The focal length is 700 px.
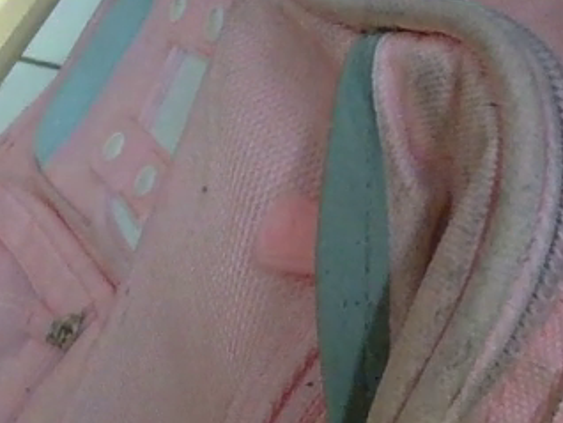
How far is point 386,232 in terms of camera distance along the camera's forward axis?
9.1 centimetres

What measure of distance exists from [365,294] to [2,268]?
0.806 ft

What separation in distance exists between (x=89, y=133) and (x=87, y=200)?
0.110ft

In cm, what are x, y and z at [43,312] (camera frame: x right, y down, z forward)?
(-9.0, 3.9, 27.2)

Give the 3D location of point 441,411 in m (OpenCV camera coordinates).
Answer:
(0.016, 0.021, 0.070)

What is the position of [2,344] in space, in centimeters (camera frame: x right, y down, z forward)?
(-10.7, 5.2, 27.6)

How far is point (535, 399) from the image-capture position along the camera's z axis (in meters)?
0.082

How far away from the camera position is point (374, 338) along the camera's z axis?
0.276 ft

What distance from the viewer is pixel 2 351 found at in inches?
10.82

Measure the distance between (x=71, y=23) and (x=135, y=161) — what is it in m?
0.241

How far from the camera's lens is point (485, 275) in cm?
7.4

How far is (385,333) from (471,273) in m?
0.014

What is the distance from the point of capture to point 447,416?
0.070 m

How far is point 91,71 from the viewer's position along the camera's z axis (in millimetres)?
321

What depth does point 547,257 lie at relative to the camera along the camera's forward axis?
0.244 ft

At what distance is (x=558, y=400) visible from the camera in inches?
3.14

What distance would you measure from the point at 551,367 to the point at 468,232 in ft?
0.067
